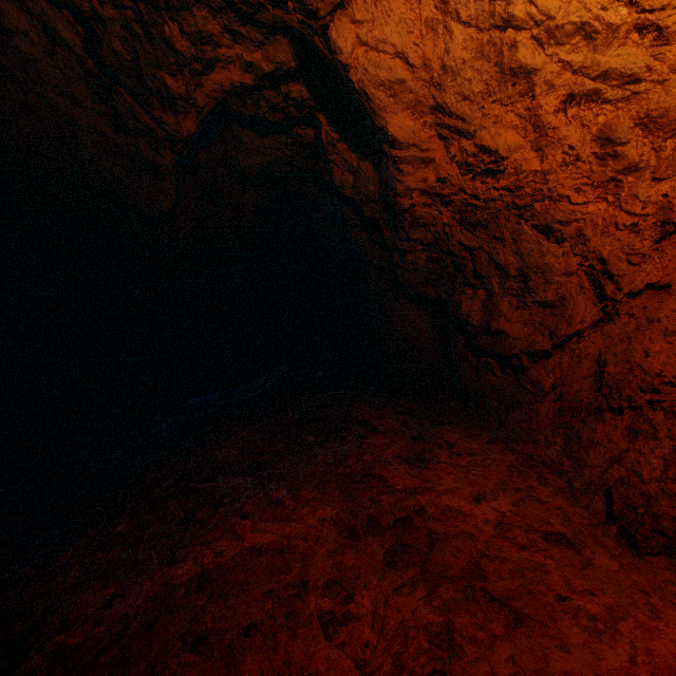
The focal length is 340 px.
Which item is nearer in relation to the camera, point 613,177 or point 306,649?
point 306,649

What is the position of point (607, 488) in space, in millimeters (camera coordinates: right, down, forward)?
(1524, 850, 1909)

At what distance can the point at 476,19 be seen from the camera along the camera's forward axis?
266 cm

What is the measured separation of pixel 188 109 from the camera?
3.54 metres

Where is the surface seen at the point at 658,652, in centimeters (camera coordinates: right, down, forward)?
(112, 109, 118)

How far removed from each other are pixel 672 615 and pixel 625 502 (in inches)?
22.8

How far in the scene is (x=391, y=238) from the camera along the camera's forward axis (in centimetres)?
424

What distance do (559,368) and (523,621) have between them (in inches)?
72.5

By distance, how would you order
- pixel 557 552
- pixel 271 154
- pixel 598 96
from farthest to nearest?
pixel 271 154 → pixel 598 96 → pixel 557 552

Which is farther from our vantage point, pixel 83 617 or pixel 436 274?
pixel 436 274

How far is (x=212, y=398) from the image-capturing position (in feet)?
14.9

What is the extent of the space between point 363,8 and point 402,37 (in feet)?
1.33

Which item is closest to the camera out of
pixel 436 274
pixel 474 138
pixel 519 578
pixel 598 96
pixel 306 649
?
pixel 306 649

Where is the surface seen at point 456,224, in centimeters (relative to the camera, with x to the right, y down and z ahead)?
(125, -120, 356)

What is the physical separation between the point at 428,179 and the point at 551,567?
3388 millimetres

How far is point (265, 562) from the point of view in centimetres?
180

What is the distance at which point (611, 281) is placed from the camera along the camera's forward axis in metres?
2.44

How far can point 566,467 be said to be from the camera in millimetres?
2221

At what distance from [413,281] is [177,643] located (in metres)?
3.74

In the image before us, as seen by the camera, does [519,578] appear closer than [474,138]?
Yes

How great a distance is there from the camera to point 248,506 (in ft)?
7.36

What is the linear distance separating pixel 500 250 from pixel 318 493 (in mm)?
2709

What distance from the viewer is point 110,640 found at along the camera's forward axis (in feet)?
4.96
